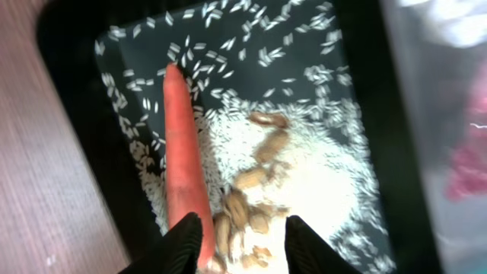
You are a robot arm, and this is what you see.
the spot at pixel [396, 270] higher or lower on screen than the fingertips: lower
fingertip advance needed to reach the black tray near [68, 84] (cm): 8.2
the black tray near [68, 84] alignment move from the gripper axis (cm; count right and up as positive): -11.0, +3.5
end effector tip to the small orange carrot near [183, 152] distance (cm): 7.3
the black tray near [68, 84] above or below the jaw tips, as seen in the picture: above
